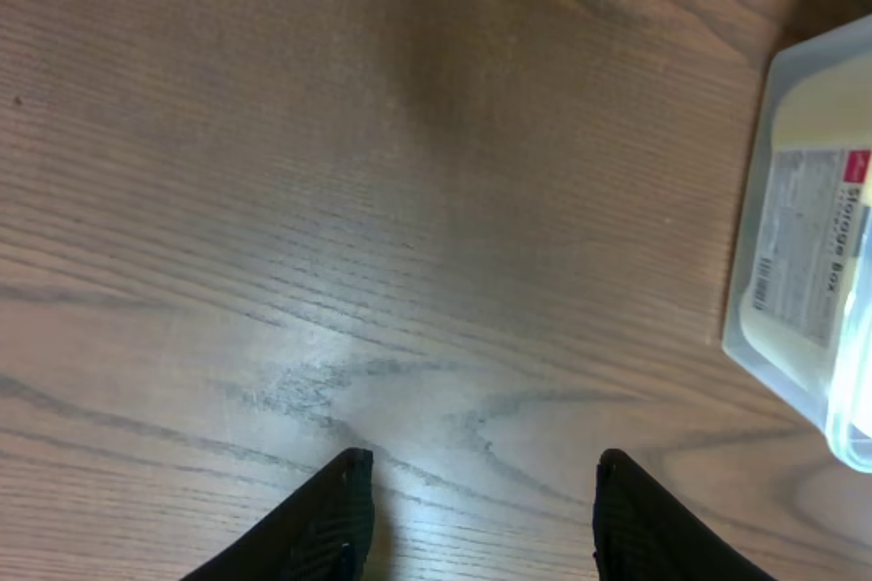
Measured from the camera, the container at (x=856, y=330) is 7.7 in away.
The sideways correction needed to align the end effector with the container at (x=856, y=330) is 5.7 in right.
